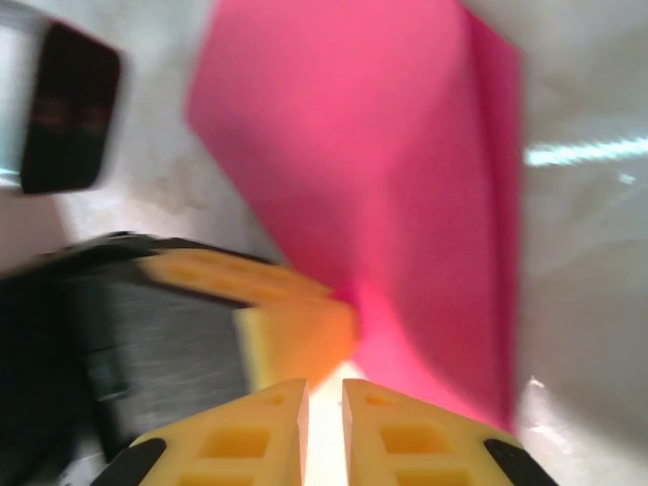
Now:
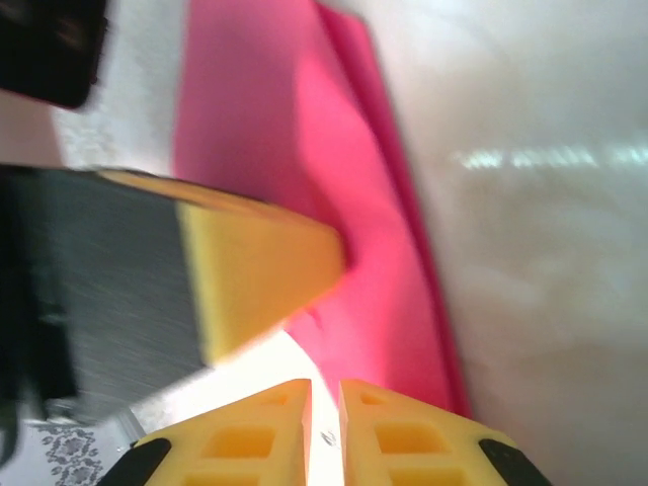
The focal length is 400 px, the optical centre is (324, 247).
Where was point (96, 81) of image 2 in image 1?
moved
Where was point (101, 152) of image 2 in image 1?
hidden
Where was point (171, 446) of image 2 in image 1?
on the gripper
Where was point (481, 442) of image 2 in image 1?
on the gripper
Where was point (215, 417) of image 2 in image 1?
on the gripper
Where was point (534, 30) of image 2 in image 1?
out of view
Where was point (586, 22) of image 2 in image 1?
out of view
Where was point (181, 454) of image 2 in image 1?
on the gripper
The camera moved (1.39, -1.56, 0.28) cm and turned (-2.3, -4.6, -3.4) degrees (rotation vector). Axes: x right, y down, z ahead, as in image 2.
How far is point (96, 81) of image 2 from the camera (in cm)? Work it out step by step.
In image 1: it moved, so can't triangulate
Depth ≈ 10.6 cm
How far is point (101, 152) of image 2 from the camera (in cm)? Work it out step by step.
In image 1: hidden, so can't triangulate
Depth ≈ 30.6 cm
